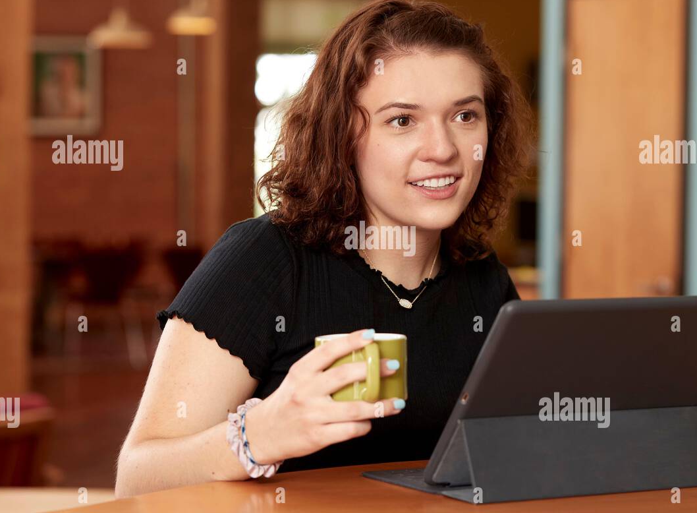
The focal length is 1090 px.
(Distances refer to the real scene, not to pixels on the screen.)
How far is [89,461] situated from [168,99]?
286 inches

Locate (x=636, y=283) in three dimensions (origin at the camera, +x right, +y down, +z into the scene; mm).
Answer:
(1369, 130, 5117)

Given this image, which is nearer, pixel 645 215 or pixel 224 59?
pixel 645 215

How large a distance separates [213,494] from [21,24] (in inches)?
147

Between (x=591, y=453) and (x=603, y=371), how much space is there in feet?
0.43

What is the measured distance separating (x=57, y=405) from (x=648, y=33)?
4630 mm

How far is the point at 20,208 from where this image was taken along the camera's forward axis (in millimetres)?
4820

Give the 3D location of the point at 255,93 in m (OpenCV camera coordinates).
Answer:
(-0.63, -1.11, 7.43)

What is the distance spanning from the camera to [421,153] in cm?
183

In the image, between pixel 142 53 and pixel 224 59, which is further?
pixel 142 53

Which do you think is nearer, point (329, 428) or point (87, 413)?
point (329, 428)

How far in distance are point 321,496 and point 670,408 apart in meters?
0.51

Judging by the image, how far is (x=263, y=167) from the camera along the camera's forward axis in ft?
29.3

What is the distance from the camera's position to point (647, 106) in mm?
5072

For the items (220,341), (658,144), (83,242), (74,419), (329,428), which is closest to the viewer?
(329,428)

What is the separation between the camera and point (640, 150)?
5097 mm

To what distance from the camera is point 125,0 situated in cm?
1218

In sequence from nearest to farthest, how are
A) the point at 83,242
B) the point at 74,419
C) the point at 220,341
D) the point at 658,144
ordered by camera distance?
1. the point at 220,341
2. the point at 658,144
3. the point at 74,419
4. the point at 83,242

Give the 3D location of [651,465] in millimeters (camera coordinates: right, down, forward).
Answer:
(423, 291, 1501)

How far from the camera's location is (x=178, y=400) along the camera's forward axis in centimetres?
169

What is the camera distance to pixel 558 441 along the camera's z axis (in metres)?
1.44

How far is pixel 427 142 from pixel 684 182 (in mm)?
3351

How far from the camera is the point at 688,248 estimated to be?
4.89 metres
